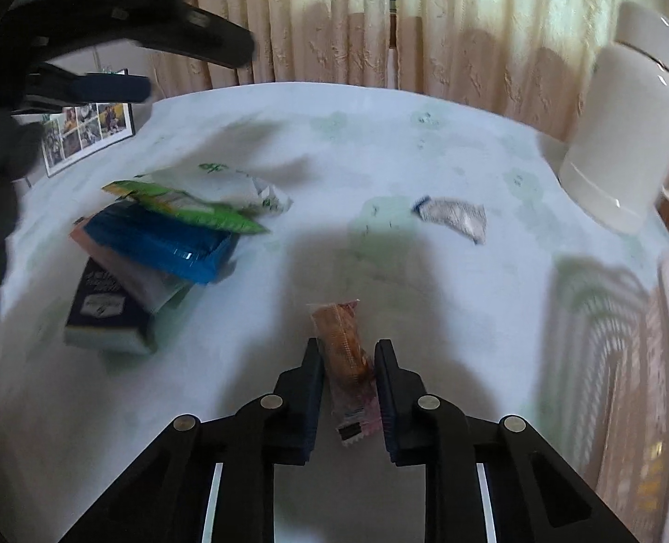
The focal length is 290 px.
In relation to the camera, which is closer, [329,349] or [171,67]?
[329,349]

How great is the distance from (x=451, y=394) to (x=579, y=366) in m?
0.082

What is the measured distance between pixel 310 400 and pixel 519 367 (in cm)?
10.5

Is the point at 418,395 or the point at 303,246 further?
the point at 303,246

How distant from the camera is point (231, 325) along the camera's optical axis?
14.3 centimetres

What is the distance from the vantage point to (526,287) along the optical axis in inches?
5.79

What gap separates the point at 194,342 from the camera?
0.137 m

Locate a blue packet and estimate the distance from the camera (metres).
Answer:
(159, 241), 0.134 metres

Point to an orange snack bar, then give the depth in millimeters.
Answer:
(341, 344), 121 millimeters

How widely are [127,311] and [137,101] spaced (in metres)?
0.128

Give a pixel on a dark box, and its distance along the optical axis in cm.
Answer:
[103,310], 12.5 cm

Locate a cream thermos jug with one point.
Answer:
[627,134]

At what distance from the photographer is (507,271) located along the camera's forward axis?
156 mm

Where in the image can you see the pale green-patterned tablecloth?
[393, 153]

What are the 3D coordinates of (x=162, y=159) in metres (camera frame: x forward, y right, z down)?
(0.293, -0.216, -0.139)

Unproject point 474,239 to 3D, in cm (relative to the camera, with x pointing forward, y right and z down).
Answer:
(17.5, 9.3, -2.2)

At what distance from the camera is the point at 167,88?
910 millimetres

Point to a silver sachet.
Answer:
(454, 216)

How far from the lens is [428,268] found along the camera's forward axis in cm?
16.1

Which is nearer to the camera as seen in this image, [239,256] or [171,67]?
[239,256]

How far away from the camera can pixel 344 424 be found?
10.5cm

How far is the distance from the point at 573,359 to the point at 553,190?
0.189 metres

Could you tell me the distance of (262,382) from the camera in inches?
4.80
